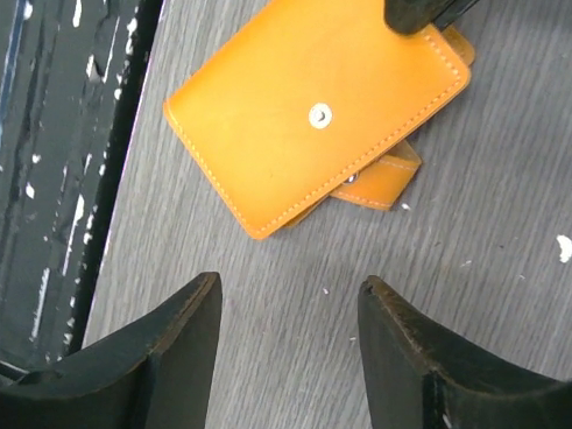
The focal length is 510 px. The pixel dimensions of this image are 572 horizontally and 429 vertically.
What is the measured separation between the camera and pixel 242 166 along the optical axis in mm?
199

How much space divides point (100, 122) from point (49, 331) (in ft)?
0.353

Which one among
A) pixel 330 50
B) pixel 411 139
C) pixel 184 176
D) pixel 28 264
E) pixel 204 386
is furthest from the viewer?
pixel 28 264

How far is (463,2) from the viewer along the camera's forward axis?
0.155 m

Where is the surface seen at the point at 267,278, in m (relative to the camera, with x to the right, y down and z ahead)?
(-0.008, 0.028, 0.222)

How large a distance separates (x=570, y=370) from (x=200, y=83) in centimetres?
18.4

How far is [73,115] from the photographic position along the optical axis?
240 mm

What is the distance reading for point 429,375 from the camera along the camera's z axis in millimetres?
74

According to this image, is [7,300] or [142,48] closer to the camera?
[142,48]

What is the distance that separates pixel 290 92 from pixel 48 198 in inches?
5.36

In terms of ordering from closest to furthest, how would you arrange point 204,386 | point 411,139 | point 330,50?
1. point 204,386
2. point 330,50
3. point 411,139

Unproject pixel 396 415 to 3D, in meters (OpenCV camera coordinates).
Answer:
(0.020, 0.037, 0.090)

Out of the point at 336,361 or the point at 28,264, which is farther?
the point at 28,264

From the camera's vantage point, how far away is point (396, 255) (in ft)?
0.681

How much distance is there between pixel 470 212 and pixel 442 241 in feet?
0.052

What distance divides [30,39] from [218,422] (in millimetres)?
201

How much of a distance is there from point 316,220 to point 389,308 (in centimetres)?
10.5

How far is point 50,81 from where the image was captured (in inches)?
9.48

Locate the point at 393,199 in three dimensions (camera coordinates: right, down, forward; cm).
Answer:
(4.2, -0.6, 19.8)

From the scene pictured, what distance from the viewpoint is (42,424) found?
0.153 ft

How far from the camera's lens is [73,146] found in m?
0.241

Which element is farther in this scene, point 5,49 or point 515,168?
point 5,49

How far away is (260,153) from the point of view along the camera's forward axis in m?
0.195
